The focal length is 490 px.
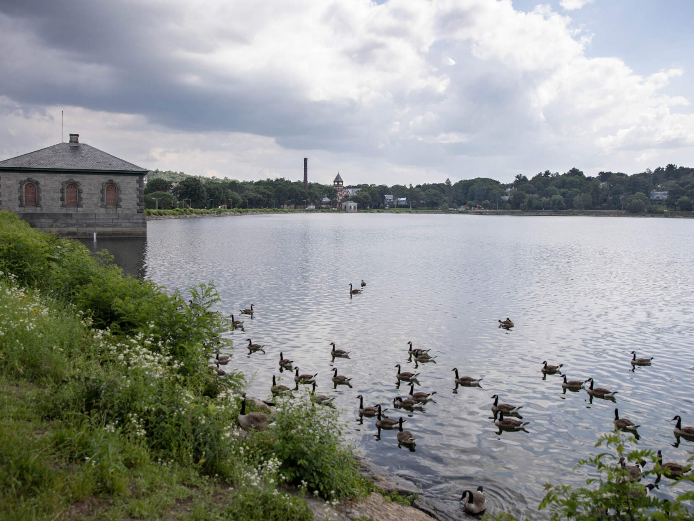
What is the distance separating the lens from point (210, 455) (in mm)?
7325

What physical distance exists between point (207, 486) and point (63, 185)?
57897 mm

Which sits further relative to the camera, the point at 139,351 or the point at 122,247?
the point at 122,247

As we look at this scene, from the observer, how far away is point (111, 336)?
38.5 ft

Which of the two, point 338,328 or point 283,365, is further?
point 338,328

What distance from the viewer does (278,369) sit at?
14961 millimetres

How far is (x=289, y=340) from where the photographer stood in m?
18.1

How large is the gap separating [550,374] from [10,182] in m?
58.6

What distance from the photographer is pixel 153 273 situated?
3095 cm

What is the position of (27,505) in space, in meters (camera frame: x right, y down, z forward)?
(-3.31, 2.54, 5.17)

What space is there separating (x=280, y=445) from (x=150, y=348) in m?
4.87

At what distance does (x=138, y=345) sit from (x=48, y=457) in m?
3.12

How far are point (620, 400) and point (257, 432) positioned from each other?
10.1 metres

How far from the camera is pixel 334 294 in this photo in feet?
89.0

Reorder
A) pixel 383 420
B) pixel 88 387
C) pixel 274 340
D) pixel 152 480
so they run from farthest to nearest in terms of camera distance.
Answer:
1. pixel 274 340
2. pixel 383 420
3. pixel 88 387
4. pixel 152 480

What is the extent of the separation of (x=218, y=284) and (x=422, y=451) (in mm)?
20577

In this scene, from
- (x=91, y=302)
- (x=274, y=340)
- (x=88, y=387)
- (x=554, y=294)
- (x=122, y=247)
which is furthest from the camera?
(x=122, y=247)

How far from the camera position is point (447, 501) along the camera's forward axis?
28.1 ft

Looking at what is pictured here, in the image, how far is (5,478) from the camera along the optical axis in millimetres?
5413

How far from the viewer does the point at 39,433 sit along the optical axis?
6690mm

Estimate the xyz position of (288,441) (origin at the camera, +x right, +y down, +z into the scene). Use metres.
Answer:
(-0.93, 2.88, 7.80)

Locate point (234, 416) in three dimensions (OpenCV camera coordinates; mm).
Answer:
(-2274, 3168, 9988)

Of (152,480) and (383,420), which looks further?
(383,420)
